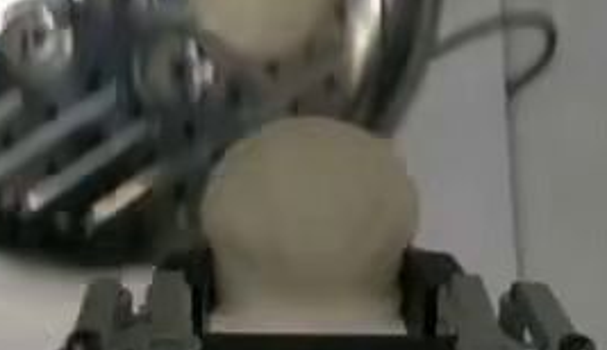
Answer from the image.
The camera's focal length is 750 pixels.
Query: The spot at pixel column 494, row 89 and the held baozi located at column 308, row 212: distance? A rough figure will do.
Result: Around 411 mm
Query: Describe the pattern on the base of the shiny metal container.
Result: It is dotted with many small dark holes.
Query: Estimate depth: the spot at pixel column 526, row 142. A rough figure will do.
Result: Around 576 mm
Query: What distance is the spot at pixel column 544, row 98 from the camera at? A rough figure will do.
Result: Around 581 mm
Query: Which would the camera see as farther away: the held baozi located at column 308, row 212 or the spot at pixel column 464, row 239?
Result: The spot at pixel column 464, row 239
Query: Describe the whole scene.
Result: A dark gripper at the bottom holds a pale, rounded, bun-like object in the middle of the view. Behind it is a shiny metal container with a perforated base, with another pale rounded object partly visible at the top. The container sits on a light surface, and the picture is quite blurry.
